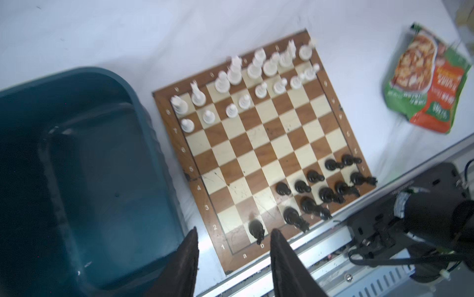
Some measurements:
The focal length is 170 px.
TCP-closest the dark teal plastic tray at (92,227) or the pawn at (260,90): the pawn
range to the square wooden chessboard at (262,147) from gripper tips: 146 mm
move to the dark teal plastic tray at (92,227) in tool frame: left by 178 mm, down by 95 mm, forward by 85 mm
